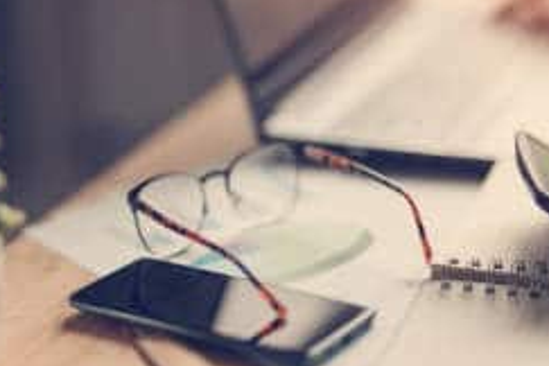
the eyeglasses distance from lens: 1.29 m
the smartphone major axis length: 0.13 m
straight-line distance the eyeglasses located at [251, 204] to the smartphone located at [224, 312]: 0.17 m
